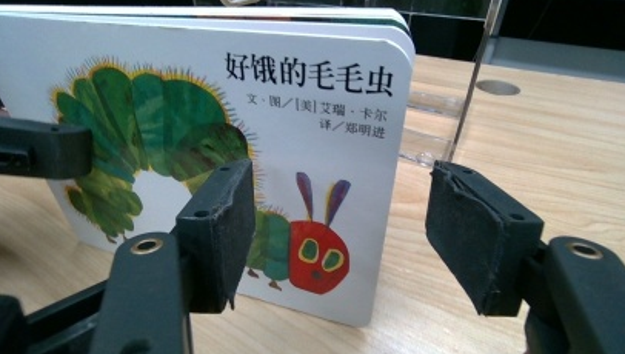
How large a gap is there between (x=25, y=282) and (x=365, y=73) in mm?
212

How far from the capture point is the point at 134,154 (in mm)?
147

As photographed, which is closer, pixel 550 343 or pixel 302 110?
pixel 550 343

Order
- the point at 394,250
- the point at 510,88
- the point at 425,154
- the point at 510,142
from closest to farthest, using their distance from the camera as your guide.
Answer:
1. the point at 394,250
2. the point at 425,154
3. the point at 510,142
4. the point at 510,88

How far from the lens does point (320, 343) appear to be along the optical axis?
15.4cm

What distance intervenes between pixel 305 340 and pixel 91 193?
13.1 centimetres

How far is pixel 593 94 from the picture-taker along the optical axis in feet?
1.244

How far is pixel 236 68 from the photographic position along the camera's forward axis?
109 millimetres

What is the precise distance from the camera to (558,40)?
1.522m

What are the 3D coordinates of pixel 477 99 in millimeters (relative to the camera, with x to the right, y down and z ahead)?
(185, -87, 371)

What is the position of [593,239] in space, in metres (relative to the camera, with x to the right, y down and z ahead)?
(0.172, 0.038, 0.203)

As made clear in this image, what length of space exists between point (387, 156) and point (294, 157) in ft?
0.107

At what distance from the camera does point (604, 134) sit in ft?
1.003

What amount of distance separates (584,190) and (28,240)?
1.238ft

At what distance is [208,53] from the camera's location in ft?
0.359

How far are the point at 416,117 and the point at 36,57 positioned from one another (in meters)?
0.296

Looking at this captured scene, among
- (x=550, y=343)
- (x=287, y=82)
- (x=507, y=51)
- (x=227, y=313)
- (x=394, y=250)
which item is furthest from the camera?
(x=507, y=51)

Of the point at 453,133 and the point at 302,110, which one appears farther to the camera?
the point at 453,133

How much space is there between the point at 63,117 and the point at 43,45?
32mm

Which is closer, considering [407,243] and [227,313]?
[227,313]

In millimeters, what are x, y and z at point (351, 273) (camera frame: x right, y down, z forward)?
(17, 41, 143)

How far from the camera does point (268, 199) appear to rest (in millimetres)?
134

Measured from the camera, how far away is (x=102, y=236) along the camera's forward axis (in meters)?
0.192
